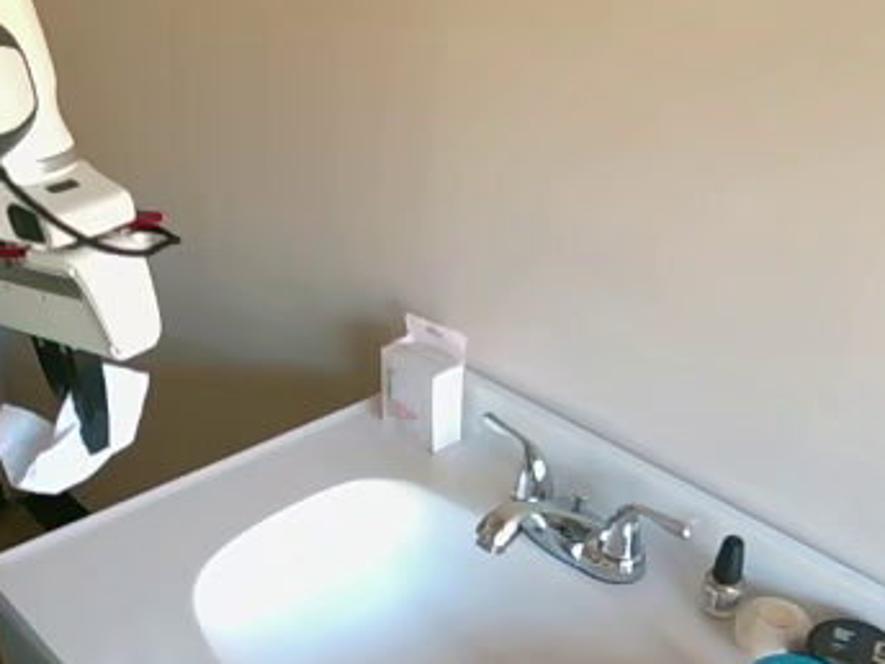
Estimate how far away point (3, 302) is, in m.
0.730
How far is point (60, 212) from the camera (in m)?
0.628
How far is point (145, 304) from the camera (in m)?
0.672
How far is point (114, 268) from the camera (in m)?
0.651
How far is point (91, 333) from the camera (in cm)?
67.3
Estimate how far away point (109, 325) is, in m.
0.654
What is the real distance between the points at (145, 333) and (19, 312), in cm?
11.6
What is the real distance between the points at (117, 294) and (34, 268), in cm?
7.8
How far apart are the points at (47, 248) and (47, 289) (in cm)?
4.7
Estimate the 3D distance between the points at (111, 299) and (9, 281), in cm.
11.3
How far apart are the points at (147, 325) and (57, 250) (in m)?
0.073
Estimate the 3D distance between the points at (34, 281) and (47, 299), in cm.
1.8
